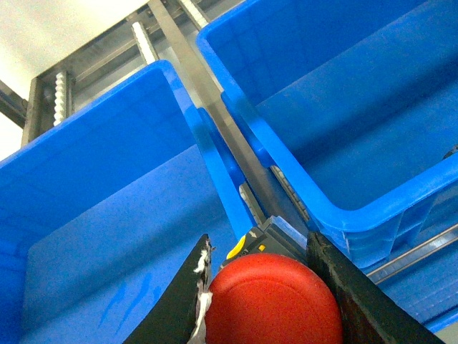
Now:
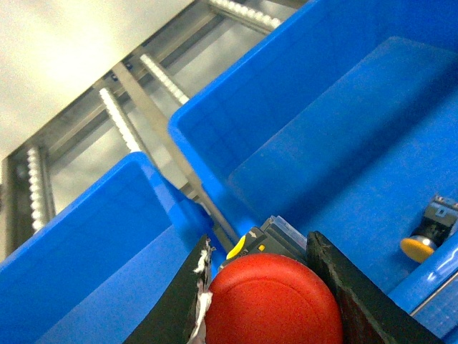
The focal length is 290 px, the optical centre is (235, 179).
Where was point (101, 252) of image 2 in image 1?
[113, 162]
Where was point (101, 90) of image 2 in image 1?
[134, 24]
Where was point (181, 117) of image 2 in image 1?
[211, 31]
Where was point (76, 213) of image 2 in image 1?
[95, 112]
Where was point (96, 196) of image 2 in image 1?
[117, 99]
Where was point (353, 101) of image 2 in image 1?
[390, 51]
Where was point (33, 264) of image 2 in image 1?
[49, 156]
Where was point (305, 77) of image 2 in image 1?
[345, 17]
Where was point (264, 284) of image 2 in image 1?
moved
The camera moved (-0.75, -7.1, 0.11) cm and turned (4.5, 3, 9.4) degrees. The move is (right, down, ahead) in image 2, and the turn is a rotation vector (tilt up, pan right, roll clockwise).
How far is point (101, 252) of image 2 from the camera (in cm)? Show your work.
Same point in image 1: (113, 162)
Lens distortion: small
Corrected for the turn = (113, 162) rotated by (-4.5, -3, -9.4) degrees = (95, 206)
Parallax in y = 206 - 252 = -46 px
Pixels from centre = 206 - 179 = 27 px
Depth = (focal length * move down - pixels from centre * move ahead) / parallax = (290 * (-7.1) - 27 * 0.11) / (-46) = (-2059 - 2.97) / (-46) = -2061.97 / (-46) = 44.8 cm
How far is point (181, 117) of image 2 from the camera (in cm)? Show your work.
Same point in image 1: (211, 31)
Lens distortion: small
Corrected for the turn = (211, 31) rotated by (-4.5, -3, -9.4) degrees = (175, 64)
Parallax in y = 64 - 117 = -53 px
Pixels from centre = 64 - 179 = -115 px
Depth = (focal length * move down - pixels from centre * move ahead) / parallax = (290 * (-7.1) - (-115) * 0.11) / (-53) = (-2059 - (-12.65)) / (-53) = -2046.35 / (-53) = 38.6 cm
